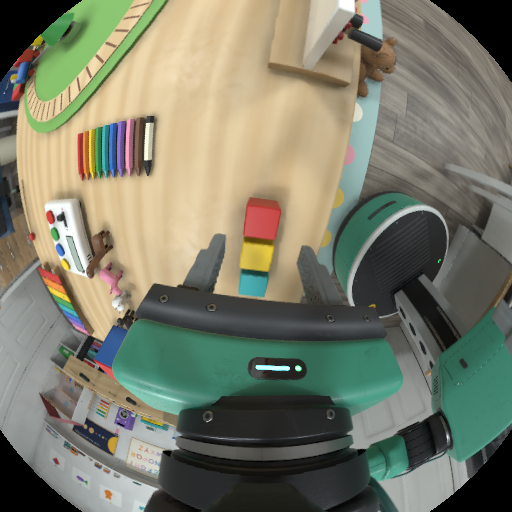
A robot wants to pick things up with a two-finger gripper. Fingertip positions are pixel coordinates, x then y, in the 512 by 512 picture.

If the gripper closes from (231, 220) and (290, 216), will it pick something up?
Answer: Yes

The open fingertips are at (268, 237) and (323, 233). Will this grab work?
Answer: No

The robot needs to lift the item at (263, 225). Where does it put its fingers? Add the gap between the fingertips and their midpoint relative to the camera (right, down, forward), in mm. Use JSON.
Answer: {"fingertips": [[237, 211], [285, 218]], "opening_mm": 63, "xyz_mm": [8, -53, 237]}

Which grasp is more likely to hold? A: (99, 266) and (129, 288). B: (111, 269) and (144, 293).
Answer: A

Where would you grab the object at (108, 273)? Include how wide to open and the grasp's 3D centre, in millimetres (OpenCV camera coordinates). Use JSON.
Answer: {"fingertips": [[99, 265], [130, 288]], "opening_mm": 83, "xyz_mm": [-277, 41, 289]}

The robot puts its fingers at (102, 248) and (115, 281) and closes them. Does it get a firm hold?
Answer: No

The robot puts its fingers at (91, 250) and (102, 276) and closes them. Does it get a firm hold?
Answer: Yes

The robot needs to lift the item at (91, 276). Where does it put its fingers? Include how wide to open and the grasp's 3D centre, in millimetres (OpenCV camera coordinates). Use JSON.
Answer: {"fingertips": [[87, 256], [103, 261]], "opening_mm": 45, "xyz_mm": [-277, 5, 238]}

